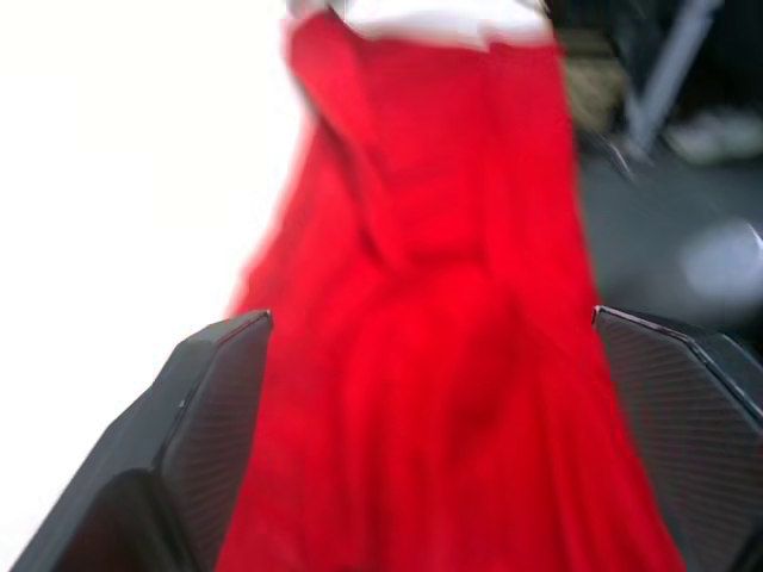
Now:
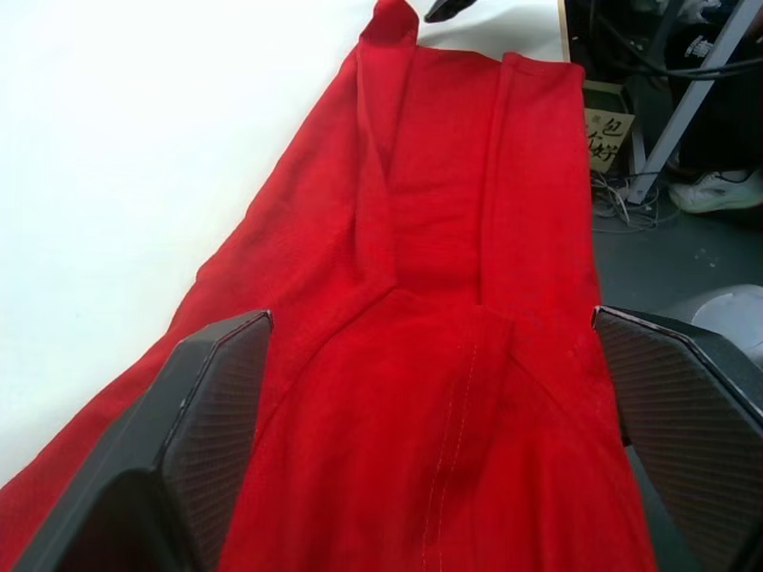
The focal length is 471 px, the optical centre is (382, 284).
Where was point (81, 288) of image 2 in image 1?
[144, 302]
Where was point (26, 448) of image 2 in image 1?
hidden
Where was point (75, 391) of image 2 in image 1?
hidden
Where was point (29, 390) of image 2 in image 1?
[121, 389]
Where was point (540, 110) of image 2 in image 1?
[522, 88]
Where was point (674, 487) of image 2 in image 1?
on the gripper
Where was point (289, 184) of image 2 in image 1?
[304, 188]
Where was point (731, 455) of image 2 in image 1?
on the gripper
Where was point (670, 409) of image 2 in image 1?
on the gripper
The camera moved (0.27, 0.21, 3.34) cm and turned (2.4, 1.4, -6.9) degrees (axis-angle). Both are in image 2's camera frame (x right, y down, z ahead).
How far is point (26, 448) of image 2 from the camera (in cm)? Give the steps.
In image 1: hidden, so can't triangulate
Estimated depth ≈ 15.3 cm
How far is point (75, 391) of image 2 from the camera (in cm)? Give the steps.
In image 1: hidden, so can't triangulate
Estimated depth ≈ 16.9 cm
